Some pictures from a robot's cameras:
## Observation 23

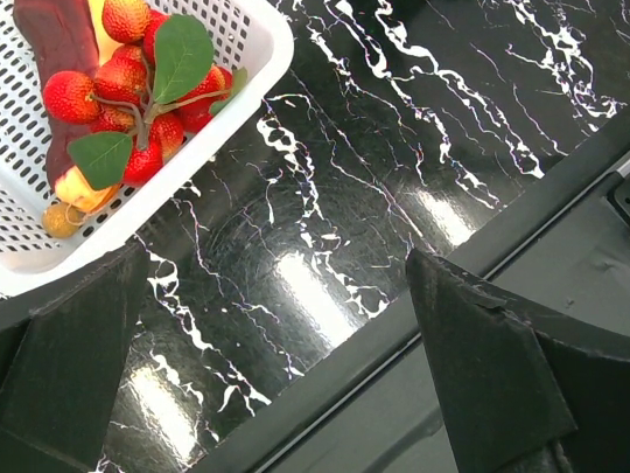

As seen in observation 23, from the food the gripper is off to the right.
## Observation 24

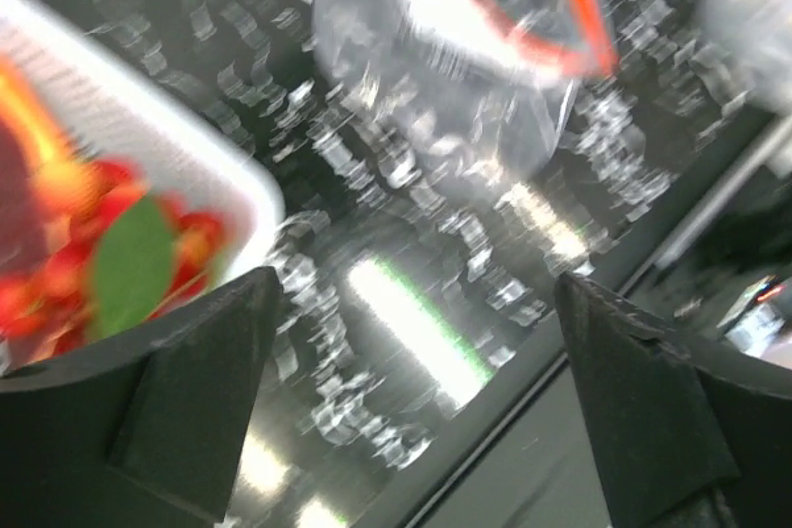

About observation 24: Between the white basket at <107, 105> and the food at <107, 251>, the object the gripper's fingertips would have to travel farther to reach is the white basket.
